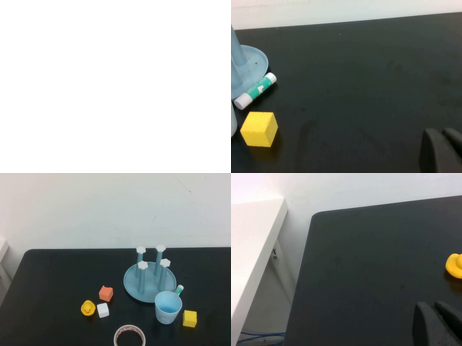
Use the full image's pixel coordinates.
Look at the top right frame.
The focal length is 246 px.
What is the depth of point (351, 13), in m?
0.513
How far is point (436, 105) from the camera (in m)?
0.336
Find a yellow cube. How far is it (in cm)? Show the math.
Pixel: (259, 129)
Opposite edges: (241, 128), (277, 130)
Apparent size = sqrt((277 - 241)^2 + (130 - 128)^2) = 36 px
Real size: about 4.3 cm
Depth = focal length * real size / apparent size = 246 * 4.3 / 36 = 29.4 cm
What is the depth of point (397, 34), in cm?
47.1
